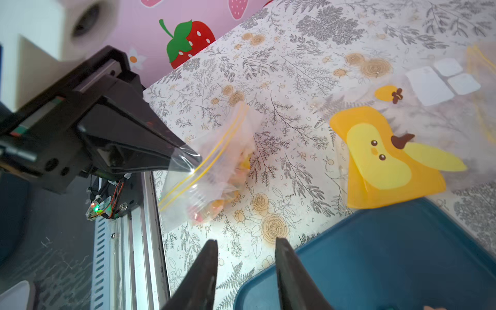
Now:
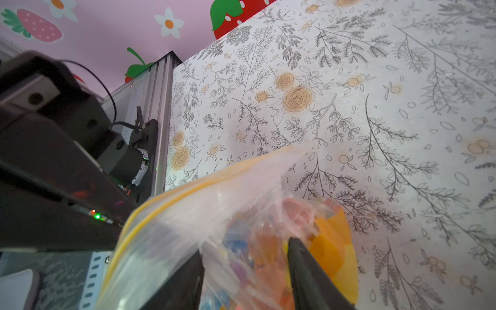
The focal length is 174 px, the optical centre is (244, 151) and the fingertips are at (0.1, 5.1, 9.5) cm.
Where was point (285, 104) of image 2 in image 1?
[230, 102]
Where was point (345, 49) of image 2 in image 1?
[258, 69]
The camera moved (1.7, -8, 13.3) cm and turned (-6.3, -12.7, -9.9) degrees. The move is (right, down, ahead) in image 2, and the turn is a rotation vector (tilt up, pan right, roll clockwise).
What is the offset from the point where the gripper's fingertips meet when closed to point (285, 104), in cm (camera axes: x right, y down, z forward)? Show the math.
In image 1: (230, 102)
Lens distortion: small, but non-square pixels can throw off triangulation
Estimated depth: about 24.0 cm
Right of the camera: about 5.6 cm
Down from the camera: about -6.1 cm
Offset = (right, down, depth) - fingertips = (5.6, -6.1, 24.0) - (0.1, 5.1, 9.5) = (5.5, -11.2, 14.5) cm
Would the fingertips close on that exact spot? no
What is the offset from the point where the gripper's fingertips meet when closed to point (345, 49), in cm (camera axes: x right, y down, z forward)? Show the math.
In image 1: (258, 69)
Lens distortion: small, but non-square pixels can throw off triangulation
Estimated depth: about 23.2 cm
Right of the camera: about 13.5 cm
Down from the camera: about -12.8 cm
Offset = (right, down, depth) - fingertips = (13.5, -12.8, 23.2) - (0.1, 5.1, 9.5) = (13.4, -17.9, 13.7) cm
Would the fingertips close on that exact spot? no
